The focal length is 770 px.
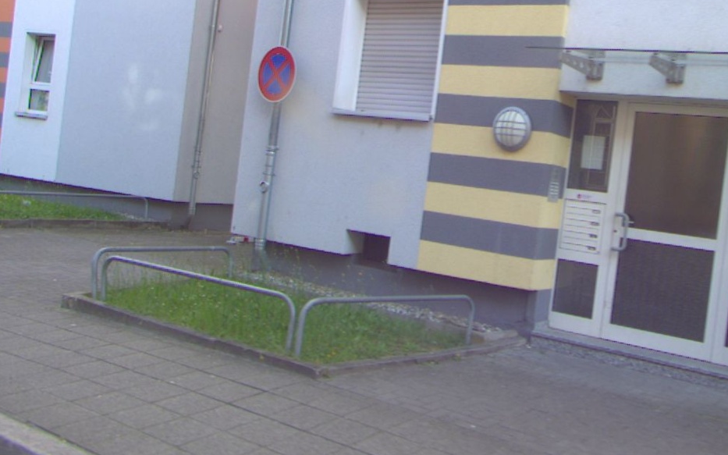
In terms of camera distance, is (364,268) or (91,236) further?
(91,236)

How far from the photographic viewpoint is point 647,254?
6.62 m

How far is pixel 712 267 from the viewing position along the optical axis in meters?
6.25

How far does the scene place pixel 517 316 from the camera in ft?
23.2

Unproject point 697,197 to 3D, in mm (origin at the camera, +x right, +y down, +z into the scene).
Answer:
(4712, -395, 10352)

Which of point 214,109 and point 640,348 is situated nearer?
point 640,348

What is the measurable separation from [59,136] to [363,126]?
29.6 feet

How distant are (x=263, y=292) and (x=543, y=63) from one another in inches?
124

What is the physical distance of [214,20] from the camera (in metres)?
13.7

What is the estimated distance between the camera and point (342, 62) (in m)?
8.25

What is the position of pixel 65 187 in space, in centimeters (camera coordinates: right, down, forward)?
(-548, -73, 1536)

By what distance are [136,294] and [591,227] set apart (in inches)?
159

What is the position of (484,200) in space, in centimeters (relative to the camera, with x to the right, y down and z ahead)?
(114, -25, 714)

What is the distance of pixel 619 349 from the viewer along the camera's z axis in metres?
6.53

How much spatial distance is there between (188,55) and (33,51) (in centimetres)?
413

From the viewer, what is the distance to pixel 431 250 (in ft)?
24.6

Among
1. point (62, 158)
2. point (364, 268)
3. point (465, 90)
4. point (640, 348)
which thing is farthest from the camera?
point (62, 158)

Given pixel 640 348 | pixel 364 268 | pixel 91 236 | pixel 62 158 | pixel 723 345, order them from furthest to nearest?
pixel 62 158
pixel 91 236
pixel 364 268
pixel 640 348
pixel 723 345

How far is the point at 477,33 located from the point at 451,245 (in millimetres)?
1959

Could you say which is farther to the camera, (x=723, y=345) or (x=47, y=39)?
(x=47, y=39)

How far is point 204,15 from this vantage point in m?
13.6

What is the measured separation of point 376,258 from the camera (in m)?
8.28

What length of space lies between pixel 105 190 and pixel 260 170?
21.4 feet
